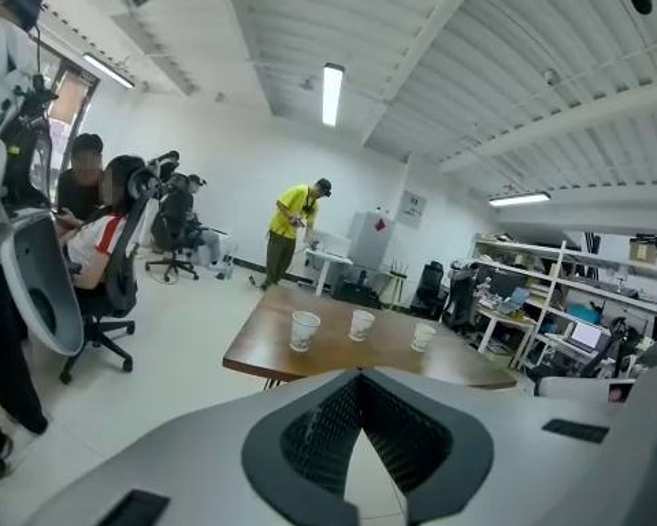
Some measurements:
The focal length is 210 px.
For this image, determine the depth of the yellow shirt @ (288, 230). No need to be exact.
2.5m
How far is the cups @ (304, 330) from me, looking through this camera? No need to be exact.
0.5m
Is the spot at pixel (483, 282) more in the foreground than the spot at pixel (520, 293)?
no
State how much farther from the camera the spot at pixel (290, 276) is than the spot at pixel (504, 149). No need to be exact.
1.8m
